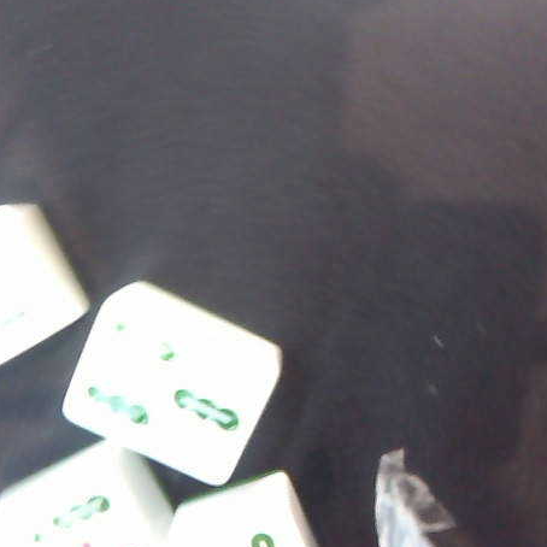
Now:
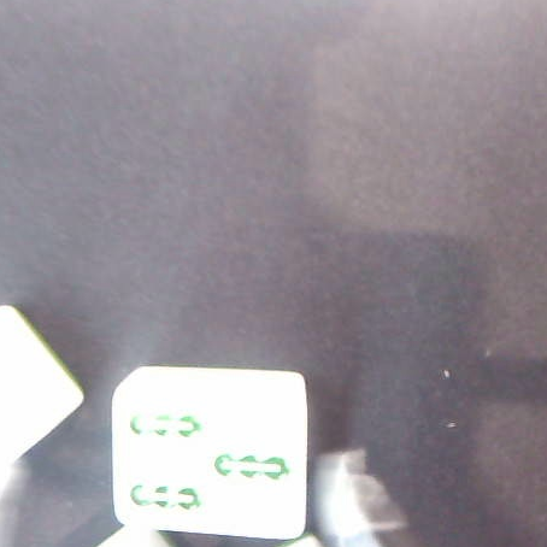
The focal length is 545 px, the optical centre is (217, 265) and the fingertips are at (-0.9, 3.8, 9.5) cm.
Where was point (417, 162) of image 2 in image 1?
[468, 129]
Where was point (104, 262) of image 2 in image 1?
[130, 178]
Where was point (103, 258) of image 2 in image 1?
[130, 174]
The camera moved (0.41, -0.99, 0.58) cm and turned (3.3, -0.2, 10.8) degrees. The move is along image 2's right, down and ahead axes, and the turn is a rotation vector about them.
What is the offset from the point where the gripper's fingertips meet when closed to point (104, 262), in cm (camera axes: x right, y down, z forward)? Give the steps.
Same point in image 1: (130, 178)
Lens distortion: small
Without the rotation = (130, 178) rotated by (-3.3, 0.2, -10.8) degrees = (121, 227)
Parallax in y = 227 - 262 = -35 px
Pixels from centre = 227 - 265 = -38 px
Depth = (focal length · move down - pixels from centre · move ahead) / parallax = (545 · (-0.99) - (-38) · 0.58) / (-35) = (-539.55 - (-22.04)) / (-35) = -517.51 / (-35) = 14.8 cm
Right of the camera = (x - centre x) · depth / focal length = (104 - 217) · 14.8 / 545 = -3.1 cm
Down from the camera = (y - centre y) · depth / focal length = (262 - 265) · 14.8 / 545 = -0.1 cm
From the fingertips = (right, down, depth) - fingertips = (-3.1, -0.1, 14.8) - (-0.9, 3.8, 9.5) = (-2.2, -3.9, 5.3) cm
Between the fingers? no
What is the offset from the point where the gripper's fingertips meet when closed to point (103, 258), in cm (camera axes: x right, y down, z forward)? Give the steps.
Same point in image 1: (130, 174)
Lens distortion: small
Without the rotation = (130, 174) rotated by (-3.3, 0.2, -10.8) degrees = (120, 223)
Parallax in y = 223 - 258 = -35 px
Pixels from centre = 223 - 265 = -42 px
Depth = (focal length · move down - pixels from centre · move ahead) / parallax = (545 · (-0.99) - (-42) · 0.58) / (-35) = (-539.55 - (-24.36)) / (-35) = -515.19 / (-35) = 14.7 cm
Right of the camera = (x - centre x) · depth / focal length = (103 - 217) · 14.7 / 545 = -3.1 cm
Down from the camera = (y - centre y) · depth / focal length = (258 - 265) · 14.7 / 545 = -0.2 cm
From the fingertips = (right, down, depth) - fingertips = (-3.1, -0.2, 14.7) - (-0.9, 3.8, 9.5) = (-2.2, -4.0, 5.2) cm
Between the fingers? no
